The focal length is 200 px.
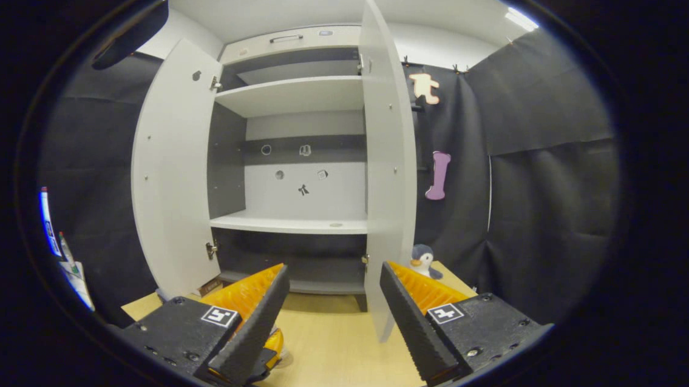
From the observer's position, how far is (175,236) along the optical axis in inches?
13.42

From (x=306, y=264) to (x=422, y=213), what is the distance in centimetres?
71.0

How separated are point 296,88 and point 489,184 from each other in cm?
115.5

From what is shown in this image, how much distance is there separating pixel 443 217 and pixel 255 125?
3.727 ft

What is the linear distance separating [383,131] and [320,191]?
0.523 meters

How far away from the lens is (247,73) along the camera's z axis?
0.545m

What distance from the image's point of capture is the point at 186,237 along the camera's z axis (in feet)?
1.273

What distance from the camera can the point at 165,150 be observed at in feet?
0.978

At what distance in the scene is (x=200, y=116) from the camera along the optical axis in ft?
1.326

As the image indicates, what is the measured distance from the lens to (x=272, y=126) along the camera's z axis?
0.744 m

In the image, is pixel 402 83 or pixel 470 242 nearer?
pixel 402 83

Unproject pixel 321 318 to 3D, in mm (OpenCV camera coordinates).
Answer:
(-66, 471, 519)

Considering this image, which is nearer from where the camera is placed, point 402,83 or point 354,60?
point 402,83

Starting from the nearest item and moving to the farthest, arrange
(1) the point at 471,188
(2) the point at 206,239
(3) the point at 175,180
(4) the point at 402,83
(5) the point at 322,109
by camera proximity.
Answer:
(4) the point at 402,83
(3) the point at 175,180
(2) the point at 206,239
(5) the point at 322,109
(1) the point at 471,188

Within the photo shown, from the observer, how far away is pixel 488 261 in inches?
36.74

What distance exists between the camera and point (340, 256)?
781mm

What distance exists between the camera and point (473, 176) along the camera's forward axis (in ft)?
3.196

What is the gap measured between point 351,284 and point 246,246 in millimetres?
510

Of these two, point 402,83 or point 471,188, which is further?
point 471,188

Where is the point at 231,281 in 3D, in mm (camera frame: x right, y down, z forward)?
(-375, 343, 519)

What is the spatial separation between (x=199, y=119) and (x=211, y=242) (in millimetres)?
441

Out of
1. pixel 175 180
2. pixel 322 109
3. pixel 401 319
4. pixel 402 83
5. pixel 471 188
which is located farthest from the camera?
pixel 471 188

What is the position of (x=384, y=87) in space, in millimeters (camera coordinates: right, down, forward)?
(68, -192, 268)
